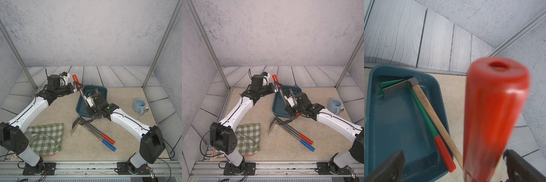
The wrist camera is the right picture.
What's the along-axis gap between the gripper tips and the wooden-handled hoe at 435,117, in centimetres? 23.0 centimetres
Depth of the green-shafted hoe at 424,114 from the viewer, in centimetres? 37.1 centimetres
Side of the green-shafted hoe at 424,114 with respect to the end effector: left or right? left
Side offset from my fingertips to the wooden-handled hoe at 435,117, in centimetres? left: 5.4 centimetres
